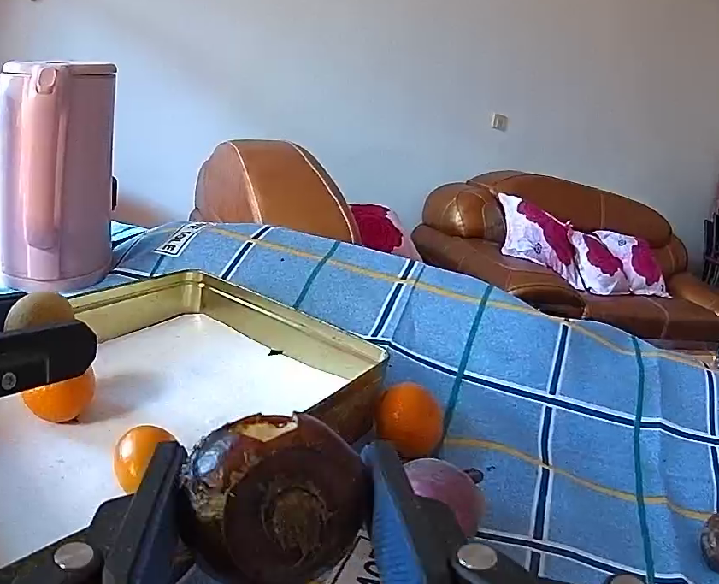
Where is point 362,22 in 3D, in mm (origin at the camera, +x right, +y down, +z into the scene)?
(64, -1384, 2462)

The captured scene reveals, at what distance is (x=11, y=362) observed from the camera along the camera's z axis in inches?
4.64

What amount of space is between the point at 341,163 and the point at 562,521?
2.55m

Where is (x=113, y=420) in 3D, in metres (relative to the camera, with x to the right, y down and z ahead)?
(-0.147, 0.078, 0.286)

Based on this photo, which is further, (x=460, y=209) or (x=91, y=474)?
(x=460, y=209)

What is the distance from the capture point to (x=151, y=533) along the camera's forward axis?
0.262 ft

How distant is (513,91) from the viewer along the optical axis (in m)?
2.85

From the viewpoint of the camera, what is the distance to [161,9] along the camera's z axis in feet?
6.98

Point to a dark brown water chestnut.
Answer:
(275, 514)

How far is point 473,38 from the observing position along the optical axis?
266.7cm

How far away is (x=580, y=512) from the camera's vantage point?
0.29 m

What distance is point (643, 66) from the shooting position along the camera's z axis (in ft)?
10.12

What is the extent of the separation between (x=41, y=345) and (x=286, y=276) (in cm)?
36.1

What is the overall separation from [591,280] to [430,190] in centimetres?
100.7

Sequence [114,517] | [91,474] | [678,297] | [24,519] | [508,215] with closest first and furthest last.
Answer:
[114,517], [24,519], [91,474], [508,215], [678,297]

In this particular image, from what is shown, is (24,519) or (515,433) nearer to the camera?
(24,519)

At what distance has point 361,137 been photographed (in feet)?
8.77

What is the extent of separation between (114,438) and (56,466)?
4.1cm
